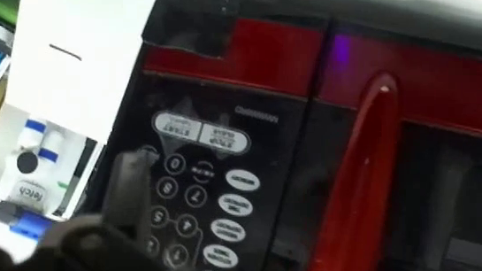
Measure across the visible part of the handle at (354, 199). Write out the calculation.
Physical size ≈ 2.5 cm
Endpoints: (330, 194), (387, 208)
Size in the image = √((387 − 330)² + (208 − 194)²) = 59 px
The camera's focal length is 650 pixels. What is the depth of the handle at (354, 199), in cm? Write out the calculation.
Depth = focal length × physical size / size in the image = 650 × 2.5 / 59 = 27.5 cm
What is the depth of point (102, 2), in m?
0.518
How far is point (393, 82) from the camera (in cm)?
30.8
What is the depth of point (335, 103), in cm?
33.1
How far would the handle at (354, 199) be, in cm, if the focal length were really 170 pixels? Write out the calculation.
Depth = focal length × physical size / size in the image = 170 × 2.5 / 59 = 7.2 cm
